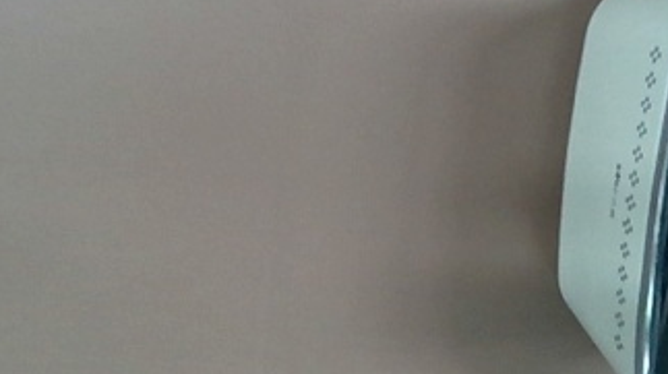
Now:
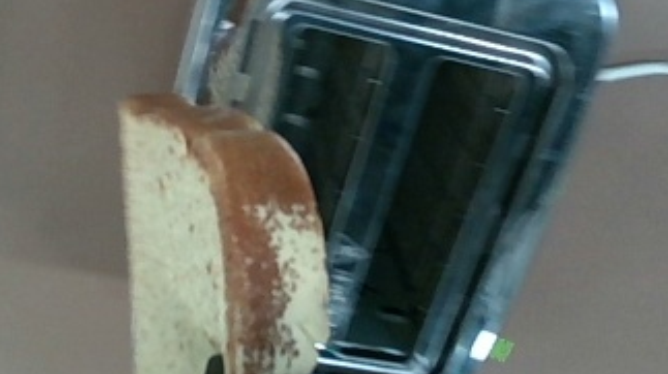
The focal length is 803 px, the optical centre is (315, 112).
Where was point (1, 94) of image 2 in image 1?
[415, 227]
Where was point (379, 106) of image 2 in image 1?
out of view
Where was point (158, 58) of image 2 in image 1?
[539, 178]
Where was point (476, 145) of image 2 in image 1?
out of view
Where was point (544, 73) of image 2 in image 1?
out of view
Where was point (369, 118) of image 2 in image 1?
out of view
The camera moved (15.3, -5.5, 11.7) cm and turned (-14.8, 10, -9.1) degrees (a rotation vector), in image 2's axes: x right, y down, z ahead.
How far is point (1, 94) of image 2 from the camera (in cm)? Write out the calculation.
Match in image 1: (415, 227)
Lens distortion: small
With the camera's turn undone = (415, 227) rotated by (14.8, -10, 9.1) degrees = (271, 22)
Shift in x = 271 - 1 = 270 px
Pixels from centre = 271 - 315 = -44 px
Depth = (focal length × move right - pixels from centre × move ahead) / shift = (803 × 15.3 - (-44) × 11.7) / 270 = (12285.9 - (-514.8)) / 270 = 12800.7 / 270 = 47.4 cm
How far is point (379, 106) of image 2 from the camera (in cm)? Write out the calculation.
Match in image 1: out of view, so can't triangulate
Depth ≈ 30.2 cm
